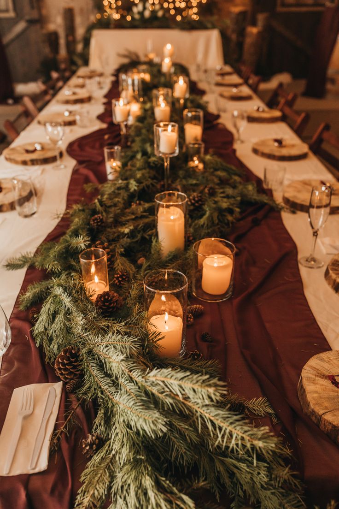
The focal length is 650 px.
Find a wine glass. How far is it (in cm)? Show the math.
Pixel: (317, 221)
Endpoints: (310, 268), (323, 185)
Size in pixels = √((323 − 310)² + (268 − 185)²) = 84 px
True size ≈ 22.2 cm
Depth = focal length × true size ÷ size in pixels = 650 × 22.2 ÷ 84 = 171.8 cm
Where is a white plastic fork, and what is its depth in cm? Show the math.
Pixel: (18, 424)
Endpoints: (5, 473), (31, 387)
Size in pixels = √((31 − 5)² + (473 − 387)²) = 90 px
True size ≈ 18.0 cm
Depth = focal length × true size ÷ size in pixels = 650 × 18.0 ÷ 90 = 130.0 cm
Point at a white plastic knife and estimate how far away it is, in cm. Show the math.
Pixel: (43, 427)
Endpoints: (31, 469), (54, 387)
Size in pixels = √((54 − 31)² + (469 − 387)²) = 85 px
True size ≈ 16.4 cm
Depth = focal length × true size ÷ size in pixels = 650 × 16.4 ÷ 85 = 125.4 cm
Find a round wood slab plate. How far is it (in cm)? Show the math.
Pixel: (281, 151)
Endpoints: (252, 148), (308, 151)
Size in pixels = √((308 − 252)² + (151 − 148)²) = 56 px
True size ≈ 23.5 cm
Depth = focal length × true size ÷ size in pixels = 650 × 23.5 ÷ 56 = 272.8 cm
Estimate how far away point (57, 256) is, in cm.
164.8
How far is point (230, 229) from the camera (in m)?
1.962
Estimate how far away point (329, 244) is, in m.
1.865
